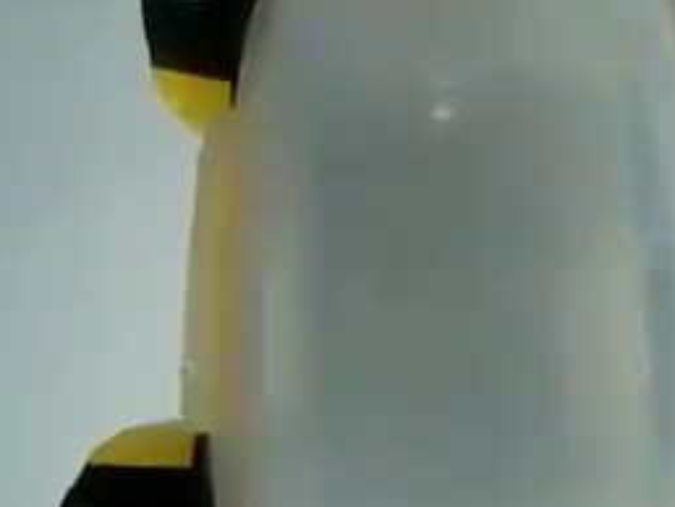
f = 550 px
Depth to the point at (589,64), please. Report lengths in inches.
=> That's 5.2in.
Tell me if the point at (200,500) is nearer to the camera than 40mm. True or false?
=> false
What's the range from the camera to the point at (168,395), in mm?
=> Close to 178mm.
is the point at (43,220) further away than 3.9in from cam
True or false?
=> true
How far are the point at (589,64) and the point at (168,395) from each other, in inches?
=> ~6.6in
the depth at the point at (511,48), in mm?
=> Its depth is about 139mm.
